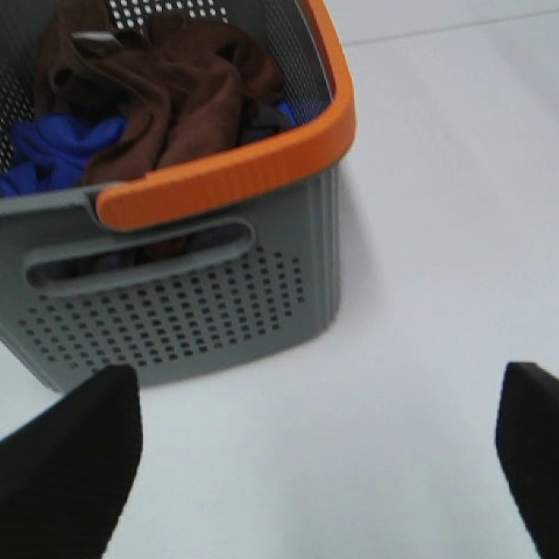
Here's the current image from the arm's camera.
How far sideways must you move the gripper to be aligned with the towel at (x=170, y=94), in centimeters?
Left by 11.5cm
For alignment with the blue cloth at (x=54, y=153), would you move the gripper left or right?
Left
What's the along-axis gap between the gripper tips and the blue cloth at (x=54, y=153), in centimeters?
About 35.7cm
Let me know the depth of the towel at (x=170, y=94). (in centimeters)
About 47.3cm
